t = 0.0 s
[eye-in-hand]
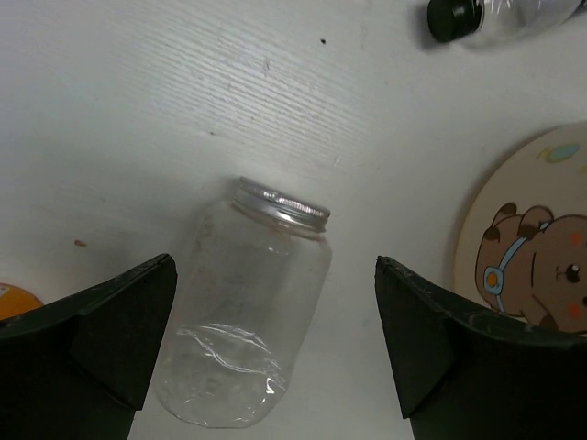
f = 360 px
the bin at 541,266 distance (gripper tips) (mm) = 148
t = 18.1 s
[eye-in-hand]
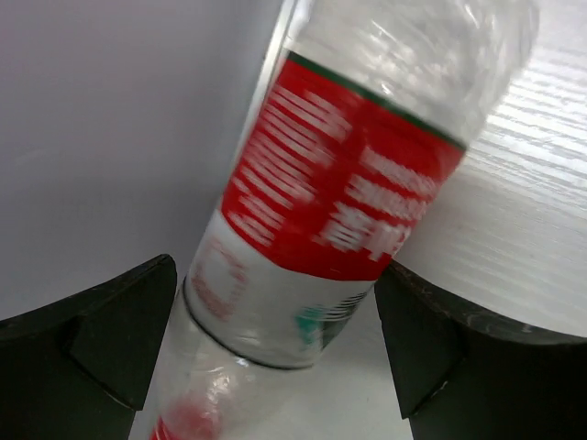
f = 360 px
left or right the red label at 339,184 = right
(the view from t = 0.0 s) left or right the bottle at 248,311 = left
